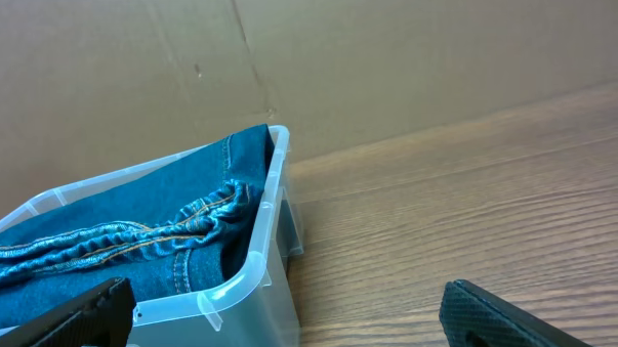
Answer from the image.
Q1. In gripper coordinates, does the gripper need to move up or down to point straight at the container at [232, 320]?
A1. You'd move down.

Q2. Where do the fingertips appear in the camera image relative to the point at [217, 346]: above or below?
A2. The fingertips appear above the point at [217, 346] in the camera image.

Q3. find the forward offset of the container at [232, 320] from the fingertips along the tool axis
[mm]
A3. 74 millimetres or so.

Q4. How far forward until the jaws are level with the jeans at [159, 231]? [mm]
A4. Approximately 134 millimetres.

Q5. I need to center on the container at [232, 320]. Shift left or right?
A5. It's left for the container at [232, 320].

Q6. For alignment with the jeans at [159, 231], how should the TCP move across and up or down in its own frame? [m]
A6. Move the gripper 0.096 metres to the left and 0.070 metres down.

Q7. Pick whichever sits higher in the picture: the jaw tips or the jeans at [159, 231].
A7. The jeans at [159, 231] is higher in the picture.

